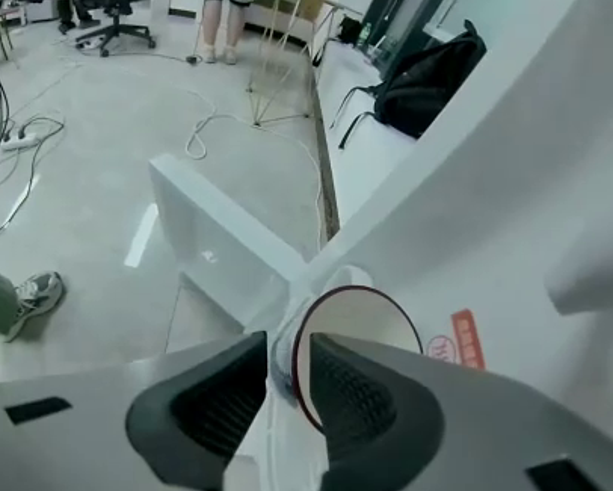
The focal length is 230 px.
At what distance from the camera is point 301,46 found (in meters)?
2.471

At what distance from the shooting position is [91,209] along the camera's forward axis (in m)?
0.576

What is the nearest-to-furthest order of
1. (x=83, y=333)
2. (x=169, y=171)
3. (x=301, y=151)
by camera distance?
(x=169, y=171) < (x=83, y=333) < (x=301, y=151)

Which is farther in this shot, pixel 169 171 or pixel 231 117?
pixel 231 117

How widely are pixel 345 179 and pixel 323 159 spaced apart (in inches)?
11.80

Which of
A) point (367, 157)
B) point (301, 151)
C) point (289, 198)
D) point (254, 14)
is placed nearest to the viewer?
point (367, 157)

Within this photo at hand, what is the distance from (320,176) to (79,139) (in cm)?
119.2

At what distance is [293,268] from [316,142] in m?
1.173

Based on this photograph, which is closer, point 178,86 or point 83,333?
point 83,333

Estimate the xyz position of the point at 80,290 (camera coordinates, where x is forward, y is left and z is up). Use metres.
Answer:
(0.468, 0.626, -0.149)

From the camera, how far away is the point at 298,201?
1.005 metres

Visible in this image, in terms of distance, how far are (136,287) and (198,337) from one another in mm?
229

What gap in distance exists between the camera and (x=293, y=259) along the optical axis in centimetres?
33.4

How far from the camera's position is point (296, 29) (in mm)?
2295

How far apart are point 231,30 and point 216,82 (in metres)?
0.601

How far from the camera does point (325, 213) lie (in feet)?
3.469

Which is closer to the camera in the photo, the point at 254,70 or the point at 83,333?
the point at 83,333

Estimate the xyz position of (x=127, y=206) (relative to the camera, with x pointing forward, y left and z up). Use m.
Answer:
(0.642, 0.616, 0.123)

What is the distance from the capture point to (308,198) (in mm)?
1041

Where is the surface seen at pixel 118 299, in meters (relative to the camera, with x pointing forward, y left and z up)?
(0.511, 0.513, -0.166)

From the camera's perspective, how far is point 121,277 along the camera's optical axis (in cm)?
54.1

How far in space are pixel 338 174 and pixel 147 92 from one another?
3.922 ft

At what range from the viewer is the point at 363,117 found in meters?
0.869
